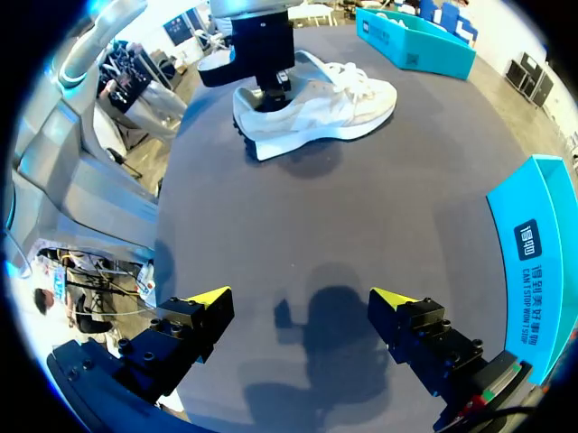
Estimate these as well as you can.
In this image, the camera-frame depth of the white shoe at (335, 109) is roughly 24.1 centimeters.
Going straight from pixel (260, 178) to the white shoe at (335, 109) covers 16.0 centimeters.
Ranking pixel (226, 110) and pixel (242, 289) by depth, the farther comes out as pixel (226, 110).
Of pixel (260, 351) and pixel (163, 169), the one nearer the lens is pixel (260, 351).
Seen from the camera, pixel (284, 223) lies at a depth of 26.8 centimeters.
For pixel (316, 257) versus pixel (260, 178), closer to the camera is pixel (316, 257).
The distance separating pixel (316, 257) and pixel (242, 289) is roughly 11.5 centimeters.
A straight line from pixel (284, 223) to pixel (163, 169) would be 187.7 centimeters long.
